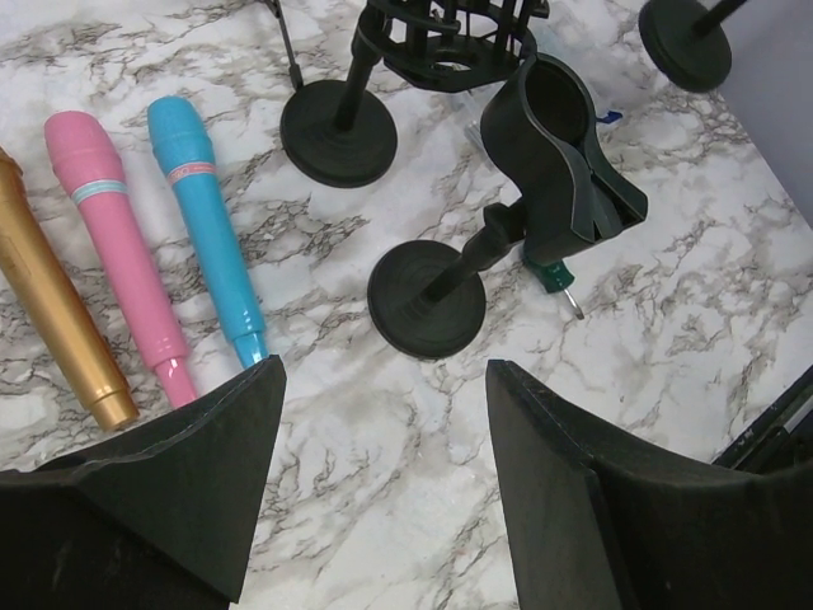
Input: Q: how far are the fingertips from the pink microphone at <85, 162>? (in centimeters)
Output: 33.2 cm in a straight line.
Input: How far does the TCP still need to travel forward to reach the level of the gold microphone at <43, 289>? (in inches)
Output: About 5.7 in.
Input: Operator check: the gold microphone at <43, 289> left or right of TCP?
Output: That's left.
